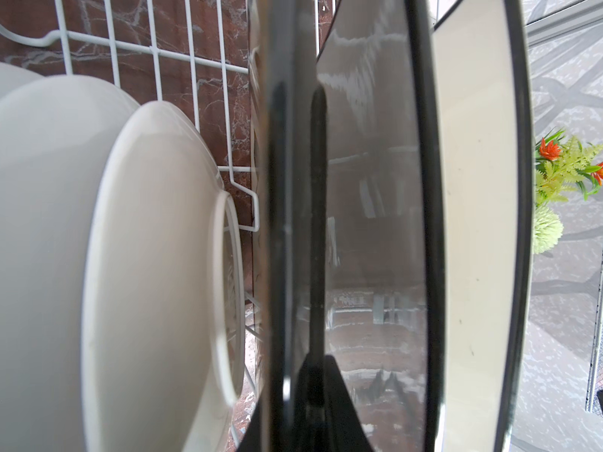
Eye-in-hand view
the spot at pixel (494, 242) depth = 9.3 centimetres.
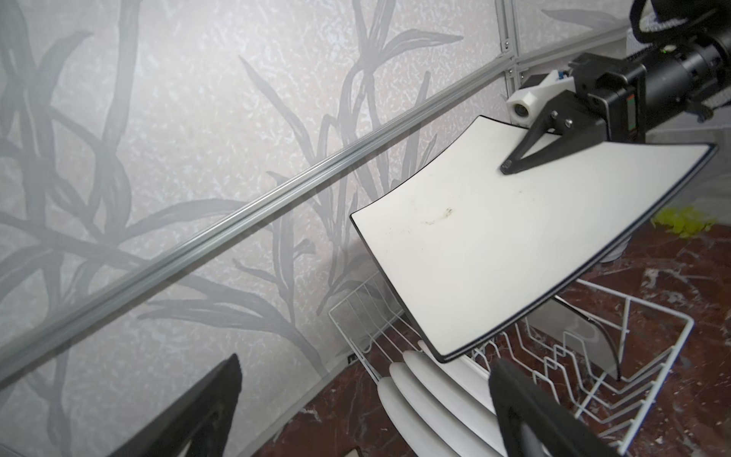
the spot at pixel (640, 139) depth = 21.7 centimetres.
